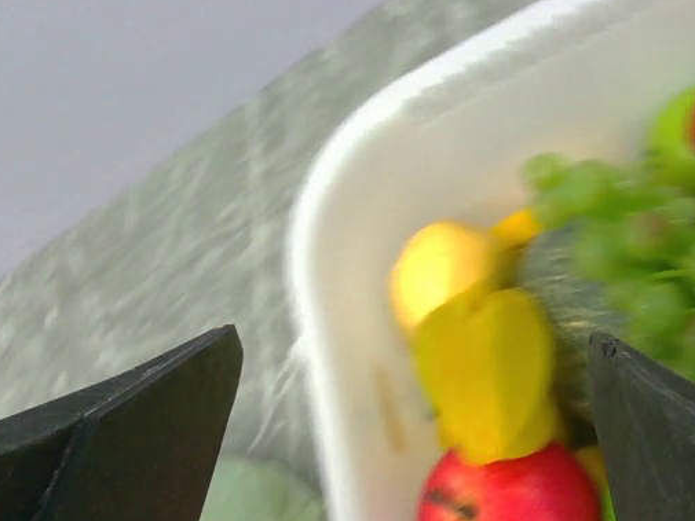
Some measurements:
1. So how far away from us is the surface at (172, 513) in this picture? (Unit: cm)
roughly 11.8cm
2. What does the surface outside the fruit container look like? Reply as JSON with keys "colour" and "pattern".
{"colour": "grey", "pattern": "mottled"}
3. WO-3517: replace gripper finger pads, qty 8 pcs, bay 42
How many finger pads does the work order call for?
The work order calls for 8 pcs.
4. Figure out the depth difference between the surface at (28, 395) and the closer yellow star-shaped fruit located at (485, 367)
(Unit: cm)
roughly 37.1cm
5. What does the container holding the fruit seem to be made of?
It looks like it's made of plastic.
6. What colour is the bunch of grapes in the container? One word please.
Green
